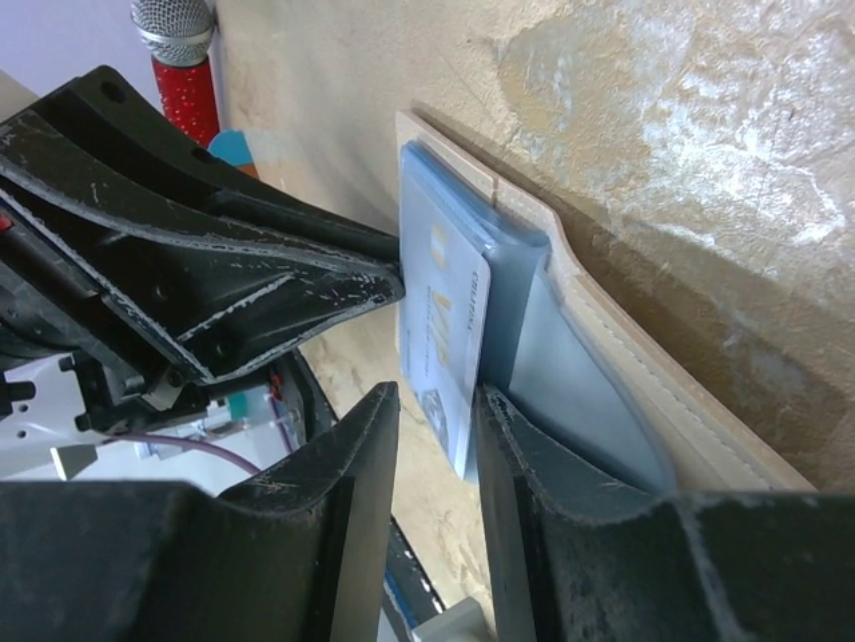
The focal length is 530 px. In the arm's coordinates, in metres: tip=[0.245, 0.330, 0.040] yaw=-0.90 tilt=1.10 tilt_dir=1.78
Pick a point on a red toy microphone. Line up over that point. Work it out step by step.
Red toy microphone: at (177, 27)
Where the gripper would land: (456, 384)
Error right in the image ≈ -0.316 m
Error up in the image ≈ 0.107 m
Image right, in the arm's axes = (cos(yaw), sin(yaw)) = (cos(-0.90), sin(-0.90)) = (0.622, -0.783)
Image up, in the arm's axes = (-sin(yaw), cos(yaw)) = (0.783, 0.622)
Move = error right × image right + error up × image up = -0.316 × (0.622, -0.783) + 0.107 × (0.783, 0.622) = (-0.113, 0.314) m
Goal = tip + move = (0.245, 0.330) + (-0.113, 0.314) = (0.132, 0.644) m
Distance to move = √((-0.113)² + 0.314²) = 0.334 m
Lined up before the move (within 0.02 m)? 0.334 ≥ 0.02, so no
